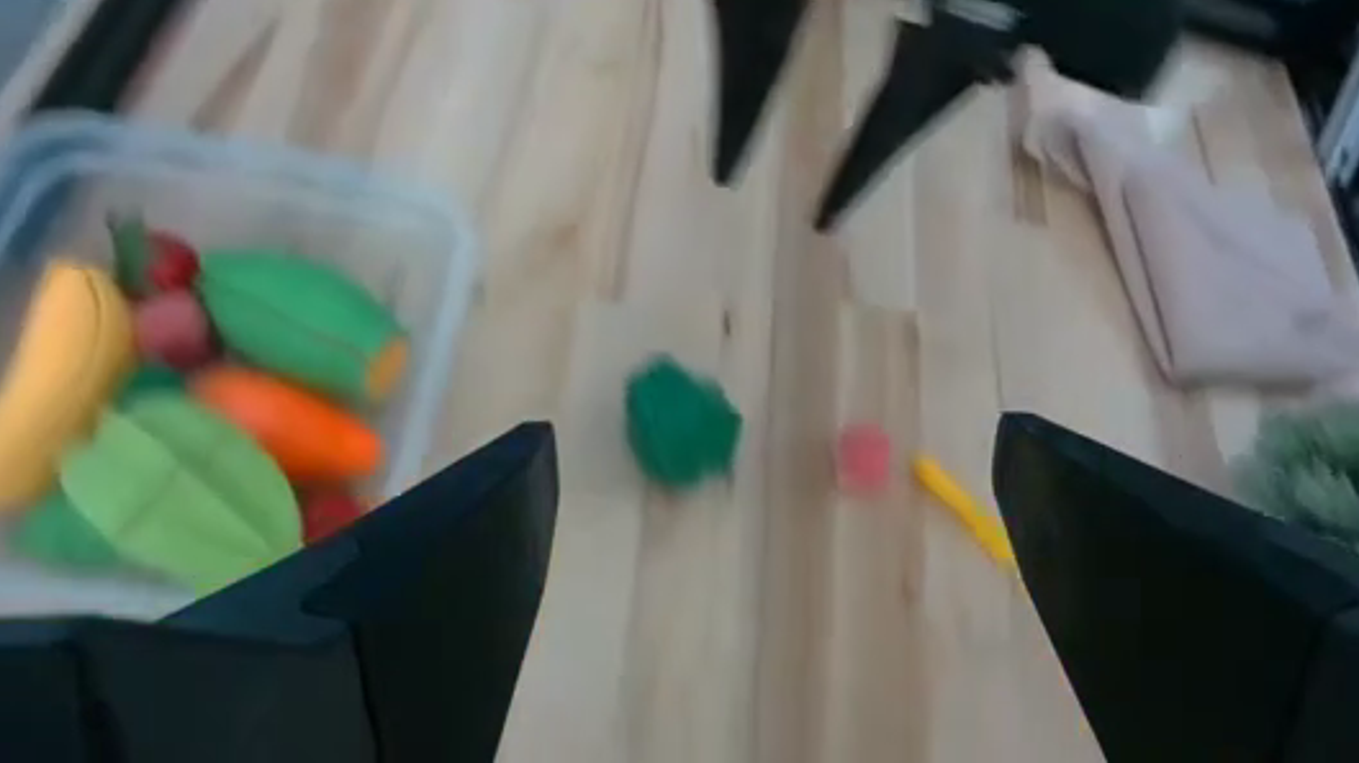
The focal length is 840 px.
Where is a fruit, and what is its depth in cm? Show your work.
Position in the image: (314, 438)
Endpoints: (194, 376), (367, 472)
Size in pixels = sqrt((367 - 194)^2 + (472 - 376)^2) = 198 px
Real size: about 7.3 cm
Depth = focal length * real size / size in pixels = 840 * 7.3 / 198 = 31.0 cm
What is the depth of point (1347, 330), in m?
0.504
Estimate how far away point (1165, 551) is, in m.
0.072
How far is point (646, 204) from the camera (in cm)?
43.4
